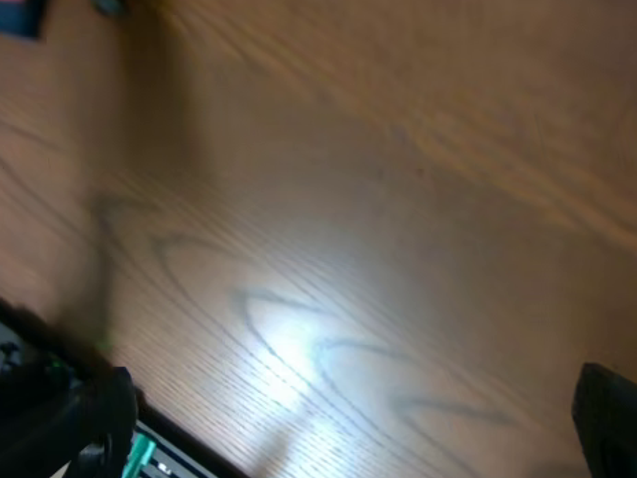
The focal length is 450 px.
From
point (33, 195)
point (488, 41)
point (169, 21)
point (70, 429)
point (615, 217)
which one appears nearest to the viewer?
point (70, 429)

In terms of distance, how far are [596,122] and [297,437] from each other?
0.416 meters

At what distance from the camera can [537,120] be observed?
389 mm

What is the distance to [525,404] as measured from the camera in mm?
396

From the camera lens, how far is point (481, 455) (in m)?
0.408

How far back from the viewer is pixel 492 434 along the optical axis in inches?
15.95

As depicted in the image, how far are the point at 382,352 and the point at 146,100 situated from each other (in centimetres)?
37.1

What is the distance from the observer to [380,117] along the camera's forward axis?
430 mm

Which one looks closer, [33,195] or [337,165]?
[337,165]

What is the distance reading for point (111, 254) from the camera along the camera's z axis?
521 millimetres

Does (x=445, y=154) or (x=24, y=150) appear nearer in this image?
(x=445, y=154)

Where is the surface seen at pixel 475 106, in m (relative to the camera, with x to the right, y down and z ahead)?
(0.147, -0.123, 0.405)

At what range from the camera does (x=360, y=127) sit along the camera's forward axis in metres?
0.436

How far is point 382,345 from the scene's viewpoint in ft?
1.424

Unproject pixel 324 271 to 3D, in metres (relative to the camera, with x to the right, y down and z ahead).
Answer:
(0.007, 0.032, 0.449)

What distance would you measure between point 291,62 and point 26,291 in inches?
16.36

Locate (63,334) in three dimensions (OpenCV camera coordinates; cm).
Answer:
(-29.7, 11.2, 54.2)

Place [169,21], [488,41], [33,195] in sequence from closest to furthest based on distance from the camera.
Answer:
[488,41]
[169,21]
[33,195]

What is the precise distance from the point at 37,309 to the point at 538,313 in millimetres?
558

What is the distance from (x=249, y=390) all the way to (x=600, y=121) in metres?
0.428

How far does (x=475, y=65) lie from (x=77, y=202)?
1.504ft

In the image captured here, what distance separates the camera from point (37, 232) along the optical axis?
0.550 m

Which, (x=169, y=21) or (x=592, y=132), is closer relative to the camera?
(x=592, y=132)
